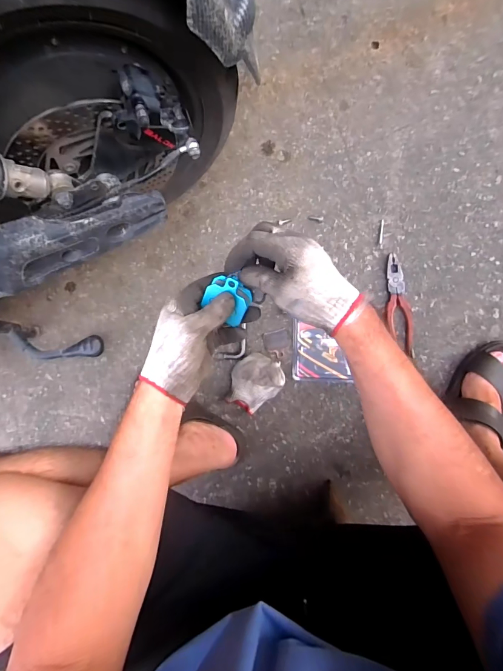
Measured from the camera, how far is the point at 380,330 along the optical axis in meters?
0.32

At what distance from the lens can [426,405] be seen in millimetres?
325

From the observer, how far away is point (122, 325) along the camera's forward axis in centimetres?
73.0

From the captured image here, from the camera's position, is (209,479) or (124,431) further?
(209,479)

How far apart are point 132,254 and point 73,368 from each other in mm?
278

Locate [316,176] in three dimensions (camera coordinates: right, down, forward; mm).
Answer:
(134, -328, 670)

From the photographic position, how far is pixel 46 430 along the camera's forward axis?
0.76 metres

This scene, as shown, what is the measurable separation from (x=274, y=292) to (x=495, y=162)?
614 millimetres

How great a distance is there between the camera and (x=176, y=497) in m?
0.42

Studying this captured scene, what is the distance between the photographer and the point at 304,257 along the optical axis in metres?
0.32

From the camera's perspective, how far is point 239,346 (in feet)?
2.25

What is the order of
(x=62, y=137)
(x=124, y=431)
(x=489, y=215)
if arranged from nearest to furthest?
(x=124, y=431) < (x=62, y=137) < (x=489, y=215)

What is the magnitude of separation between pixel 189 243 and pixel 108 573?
22.39 inches

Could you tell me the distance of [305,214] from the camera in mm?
669

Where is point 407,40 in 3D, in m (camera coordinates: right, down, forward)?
(0.323, -0.612, 0.653)

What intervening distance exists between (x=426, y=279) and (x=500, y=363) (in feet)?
0.62

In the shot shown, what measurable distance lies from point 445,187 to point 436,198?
0.090 feet

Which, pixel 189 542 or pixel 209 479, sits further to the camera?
pixel 209 479

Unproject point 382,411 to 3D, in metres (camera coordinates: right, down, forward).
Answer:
(0.129, 0.072, 0.339)

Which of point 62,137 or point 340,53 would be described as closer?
point 62,137

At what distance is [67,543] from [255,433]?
0.42m

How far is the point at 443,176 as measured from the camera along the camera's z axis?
64.1 centimetres

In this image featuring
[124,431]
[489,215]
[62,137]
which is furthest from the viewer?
[489,215]
